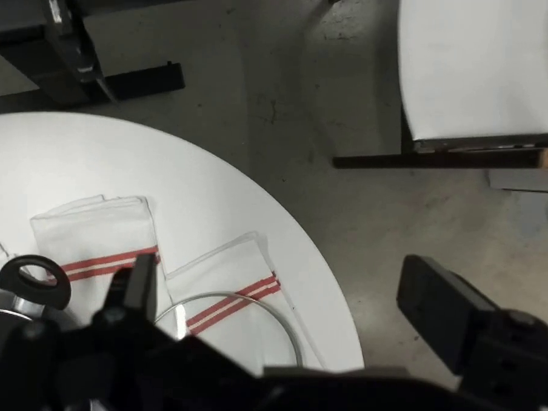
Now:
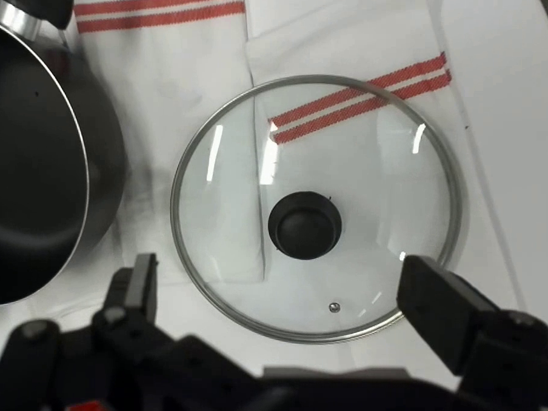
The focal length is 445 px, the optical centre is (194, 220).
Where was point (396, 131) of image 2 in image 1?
[258, 317]
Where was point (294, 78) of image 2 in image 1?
[197, 297]
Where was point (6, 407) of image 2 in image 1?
on the gripper
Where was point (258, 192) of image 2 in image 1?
hidden
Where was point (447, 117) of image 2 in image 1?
[283, 306]
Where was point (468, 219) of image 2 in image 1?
[305, 358]
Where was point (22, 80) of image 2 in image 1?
[6, 320]
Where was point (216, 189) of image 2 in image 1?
hidden
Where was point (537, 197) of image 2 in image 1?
[335, 339]
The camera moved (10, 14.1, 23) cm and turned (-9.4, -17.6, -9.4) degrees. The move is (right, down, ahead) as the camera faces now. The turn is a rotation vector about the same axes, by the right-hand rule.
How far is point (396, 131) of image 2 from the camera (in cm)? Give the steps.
Same point in image 1: (258, 317)
Lens distortion: small
Without the rotation = (258, 317) rotated by (9.4, 17.6, 9.4) degrees = (392, 269)
Shift in y = 269 - 131 = 138 px
Pixels from centre = 269 - 220 = 49 px
Depth = (focal length * move down - pixels from centre * move ahead) / shift = (445 * 14.1 - 49 * 23) / 138 = (6274.5 - 1127) / 138 = 5147.5 / 138 = 37.3 cm
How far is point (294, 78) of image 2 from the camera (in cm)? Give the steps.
Same point in image 1: (197, 297)
Lens distortion: small
Without the rotation = (197, 297) rotated by (9.4, 17.6, 9.4) degrees = (330, 236)
Shift in y = 236 - 78 = 158 px
Pixels from centre = 236 - 220 = 16 px
Depth = (focal length * move down - pixels from centre * move ahead) / shift = (445 * 14.1 - 16 * 23) / 158 = (6274.5 - 368) / 158 = 5906.5 / 158 = 37.4 cm
